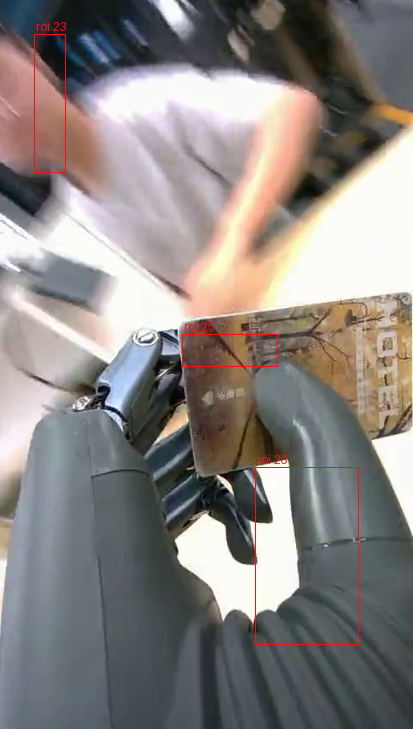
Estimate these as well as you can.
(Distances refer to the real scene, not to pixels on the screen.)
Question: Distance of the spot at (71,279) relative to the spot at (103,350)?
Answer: about 0.092 m

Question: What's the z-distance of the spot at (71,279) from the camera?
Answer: about 0.404 m

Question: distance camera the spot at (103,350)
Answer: about 0.452 m

